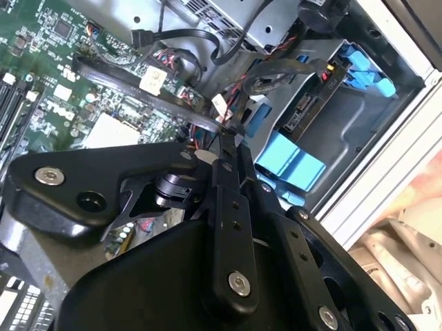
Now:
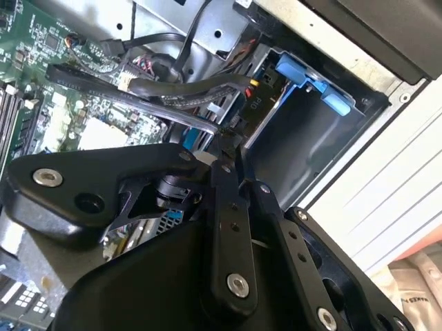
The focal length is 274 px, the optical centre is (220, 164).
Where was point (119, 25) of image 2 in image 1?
[136, 18]
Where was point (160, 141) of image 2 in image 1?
[170, 138]
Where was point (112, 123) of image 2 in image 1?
[122, 119]
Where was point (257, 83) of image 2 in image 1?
[333, 68]
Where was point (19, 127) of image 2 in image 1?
[17, 122]
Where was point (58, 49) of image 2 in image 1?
[69, 37]
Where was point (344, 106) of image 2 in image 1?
[391, 88]
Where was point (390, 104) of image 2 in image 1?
[425, 86]
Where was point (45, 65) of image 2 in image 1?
[51, 53]
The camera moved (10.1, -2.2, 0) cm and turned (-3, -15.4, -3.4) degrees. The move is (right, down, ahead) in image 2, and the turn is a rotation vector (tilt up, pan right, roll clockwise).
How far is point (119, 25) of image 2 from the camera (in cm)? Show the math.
In image 1: (136, 18)
Lens distortion: small
Corrected for the turn = (136, 18) rotated by (3, 15.4, 3.4) degrees = (220, 3)
Parallax in x = 220 - 119 = 101 px
Pixels from centre = 220 - 220 = 0 px
Depth = (focal length * move right - pixels from centre * move ahead) / parallax = (274 * 10.1 - 0 * 0) / 101 = (2767.4 - 0) / 101 = 2767.4 / 101 = 27.4 cm
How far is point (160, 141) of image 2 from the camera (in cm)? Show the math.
In image 1: (170, 138)
Lens distortion: small
Corrected for the turn = (170, 138) rotated by (3, 15.4, 3.4) degrees = (246, 123)
Parallax in x = 246 - 160 = 86 px
Pixels from centre = 246 - 220 = 26 px
Depth = (focal length * move right - pixels from centre * move ahead) / parallax = (274 * 10.1 - 26 * 0) / 86 = (2767.4 - 0) / 86 = 2767.4 / 86 = 32.2 cm
